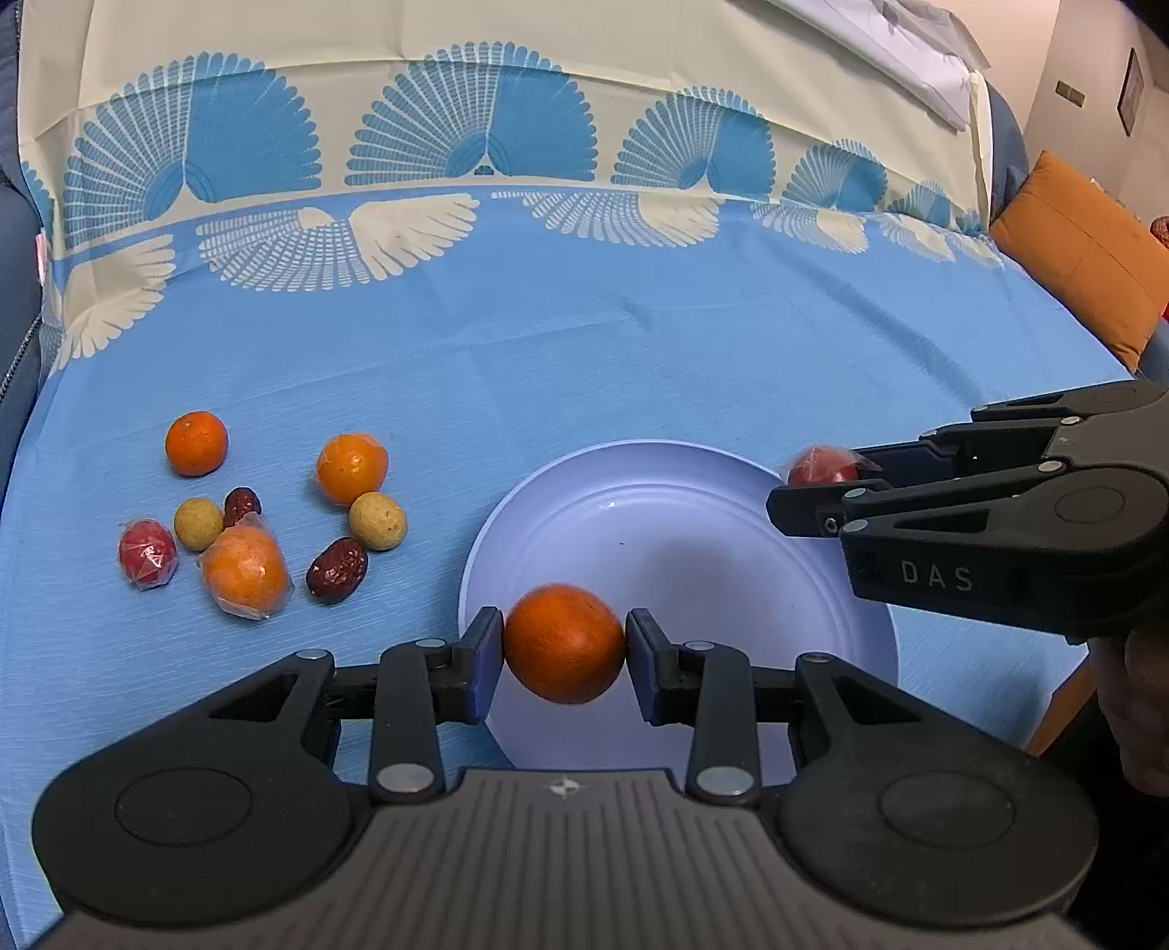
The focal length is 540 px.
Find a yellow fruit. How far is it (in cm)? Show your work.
Position in the image: (375, 516)
Edges: (360, 541), (395, 501)
Apparent span = sqrt((395 - 360)^2 + (541 - 501)^2) = 53 px
True span ≈ 2.4 cm
Distance = focal length * true span / apparent span = 540 * 2.4 / 53 = 24.5 cm
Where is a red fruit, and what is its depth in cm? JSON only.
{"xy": [147, 555], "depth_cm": 19.2}
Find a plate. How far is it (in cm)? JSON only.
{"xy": [667, 529], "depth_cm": 27.0}
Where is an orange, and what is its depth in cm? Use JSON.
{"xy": [351, 463], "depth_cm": 24.1}
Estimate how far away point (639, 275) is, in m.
0.448
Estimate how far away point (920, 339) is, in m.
0.443
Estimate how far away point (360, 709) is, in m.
0.090
